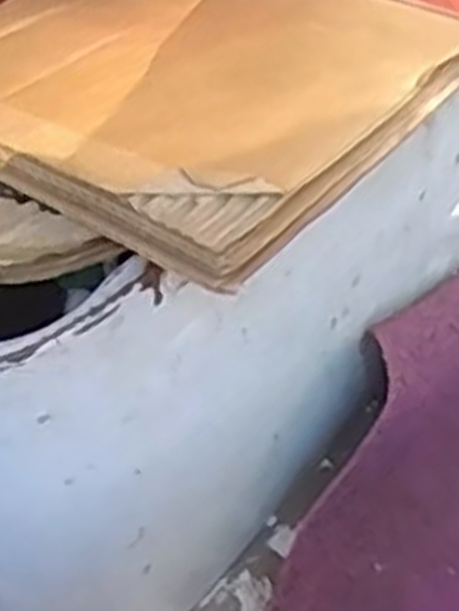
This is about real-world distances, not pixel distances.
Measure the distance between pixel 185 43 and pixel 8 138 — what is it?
4.11 inches

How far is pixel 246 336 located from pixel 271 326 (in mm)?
21

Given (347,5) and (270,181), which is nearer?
(270,181)

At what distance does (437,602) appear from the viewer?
605 mm

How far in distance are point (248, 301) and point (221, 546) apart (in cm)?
18.4

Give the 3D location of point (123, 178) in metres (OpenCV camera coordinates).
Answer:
(-0.041, -0.049, 0.392)

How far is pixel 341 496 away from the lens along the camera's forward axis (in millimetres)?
568

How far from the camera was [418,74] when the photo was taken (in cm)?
44.2

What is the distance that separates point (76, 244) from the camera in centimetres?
41.1

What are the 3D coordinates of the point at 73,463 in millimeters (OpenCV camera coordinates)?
(-67, 67, 453)

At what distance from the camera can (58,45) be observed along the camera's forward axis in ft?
1.568

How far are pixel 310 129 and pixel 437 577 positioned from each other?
12.46 inches

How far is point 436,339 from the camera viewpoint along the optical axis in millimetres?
593

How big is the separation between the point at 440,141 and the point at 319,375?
0.495 ft

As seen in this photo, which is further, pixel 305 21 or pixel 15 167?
pixel 305 21

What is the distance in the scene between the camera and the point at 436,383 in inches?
22.91

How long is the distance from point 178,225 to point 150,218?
0.042 feet

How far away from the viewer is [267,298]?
0.496 metres

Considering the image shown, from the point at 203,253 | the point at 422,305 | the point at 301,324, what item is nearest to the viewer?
the point at 203,253

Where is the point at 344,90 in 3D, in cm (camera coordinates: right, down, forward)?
(5.0, -9.3, 43.5)

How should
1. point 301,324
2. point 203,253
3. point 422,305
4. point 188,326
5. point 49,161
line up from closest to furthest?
point 203,253 < point 49,161 < point 188,326 < point 301,324 < point 422,305

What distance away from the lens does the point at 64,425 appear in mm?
431

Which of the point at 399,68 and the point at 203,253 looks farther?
the point at 399,68
